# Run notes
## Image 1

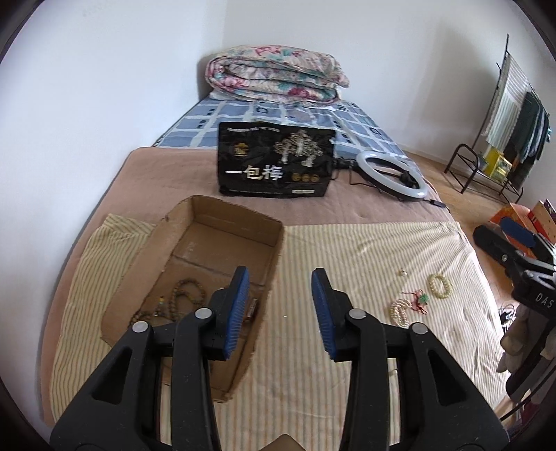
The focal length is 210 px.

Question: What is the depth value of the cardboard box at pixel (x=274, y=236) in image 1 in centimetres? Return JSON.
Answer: {"result_cm": 33.5}

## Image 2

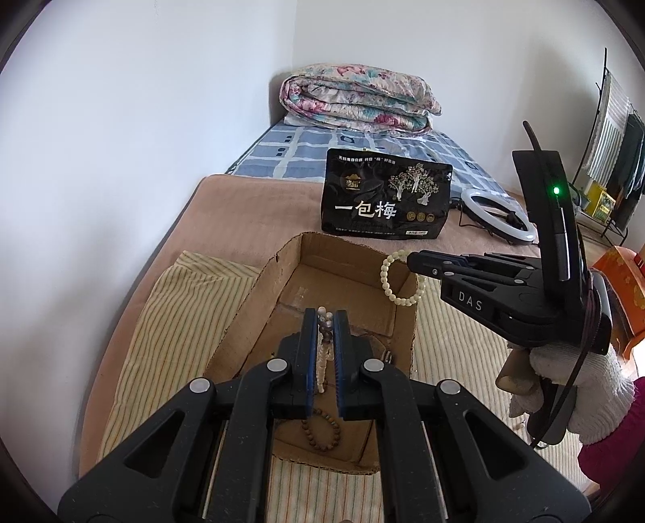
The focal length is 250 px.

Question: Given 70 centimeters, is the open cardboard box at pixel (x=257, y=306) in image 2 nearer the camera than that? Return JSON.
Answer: {"result": true}

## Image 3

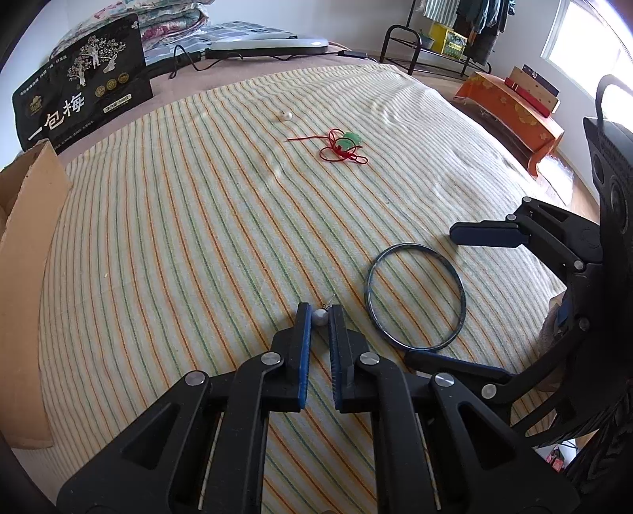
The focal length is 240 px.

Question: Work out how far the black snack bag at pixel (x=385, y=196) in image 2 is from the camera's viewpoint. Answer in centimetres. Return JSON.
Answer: {"result_cm": 41.8}

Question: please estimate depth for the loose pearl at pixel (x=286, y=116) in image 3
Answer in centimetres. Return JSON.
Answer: {"result_cm": 20.9}

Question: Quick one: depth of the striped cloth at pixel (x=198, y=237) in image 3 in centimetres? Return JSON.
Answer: {"result_cm": 13.6}

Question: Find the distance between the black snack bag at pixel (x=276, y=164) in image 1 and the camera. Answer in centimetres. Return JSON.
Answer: {"result_cm": 42.0}

